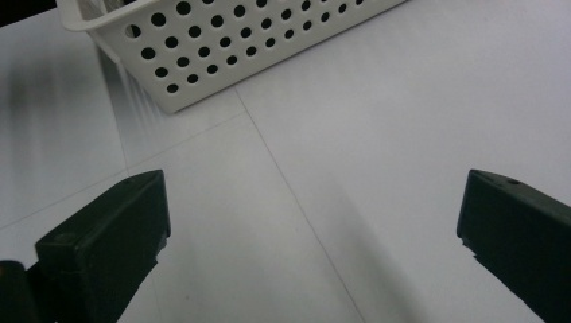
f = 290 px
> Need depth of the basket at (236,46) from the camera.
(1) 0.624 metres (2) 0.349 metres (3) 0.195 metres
3
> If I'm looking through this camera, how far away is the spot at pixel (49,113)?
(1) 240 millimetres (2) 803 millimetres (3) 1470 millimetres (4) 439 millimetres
1
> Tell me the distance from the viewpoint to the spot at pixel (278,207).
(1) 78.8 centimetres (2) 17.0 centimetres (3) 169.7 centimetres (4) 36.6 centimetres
2
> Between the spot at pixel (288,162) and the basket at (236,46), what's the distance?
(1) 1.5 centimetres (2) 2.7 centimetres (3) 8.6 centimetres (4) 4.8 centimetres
3
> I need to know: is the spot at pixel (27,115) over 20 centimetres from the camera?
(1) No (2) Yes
2
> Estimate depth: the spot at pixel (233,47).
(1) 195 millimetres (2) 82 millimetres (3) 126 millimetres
1
